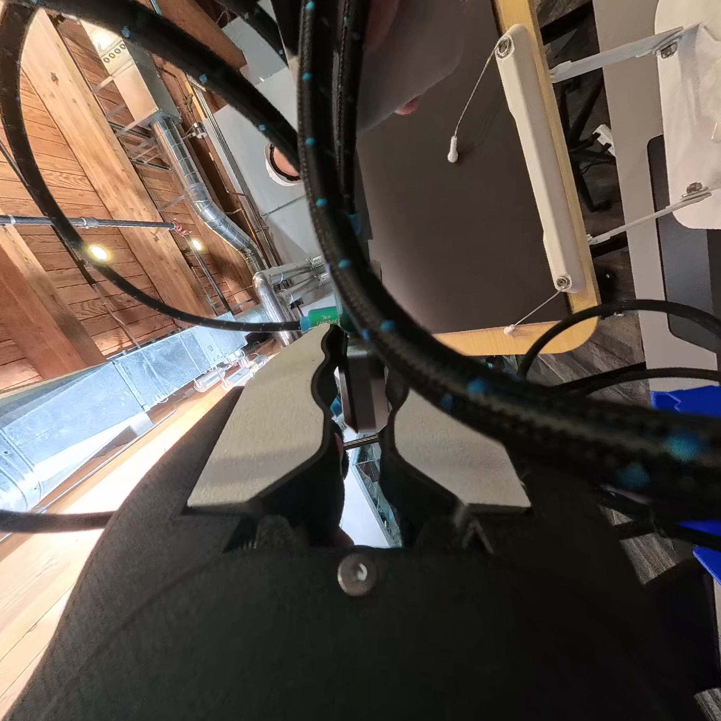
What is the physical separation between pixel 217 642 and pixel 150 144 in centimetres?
461.3

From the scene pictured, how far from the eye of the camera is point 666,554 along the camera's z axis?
245.4cm

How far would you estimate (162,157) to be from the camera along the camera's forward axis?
365.6 centimetres

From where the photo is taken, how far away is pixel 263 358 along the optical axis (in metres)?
2.782

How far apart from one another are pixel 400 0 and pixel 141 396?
2.018 m

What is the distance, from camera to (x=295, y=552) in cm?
5.2

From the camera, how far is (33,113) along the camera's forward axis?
8.043 feet

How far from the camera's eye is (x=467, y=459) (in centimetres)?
7.2

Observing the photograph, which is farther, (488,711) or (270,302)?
(270,302)

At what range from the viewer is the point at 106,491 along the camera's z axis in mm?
1652

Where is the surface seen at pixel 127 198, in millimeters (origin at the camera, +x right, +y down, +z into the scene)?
(-2051, -1423, 2744)

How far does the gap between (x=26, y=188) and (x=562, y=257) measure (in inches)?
135.77

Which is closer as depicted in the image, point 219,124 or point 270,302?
point 270,302

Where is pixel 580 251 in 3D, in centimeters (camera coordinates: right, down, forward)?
(19.2, -9.5, 27.5)

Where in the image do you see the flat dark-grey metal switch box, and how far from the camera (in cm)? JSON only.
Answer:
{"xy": [362, 397], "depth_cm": 11.8}

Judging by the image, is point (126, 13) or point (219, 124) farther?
point (219, 124)

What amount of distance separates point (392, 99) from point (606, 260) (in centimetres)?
234.2

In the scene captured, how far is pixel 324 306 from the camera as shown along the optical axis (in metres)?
4.119
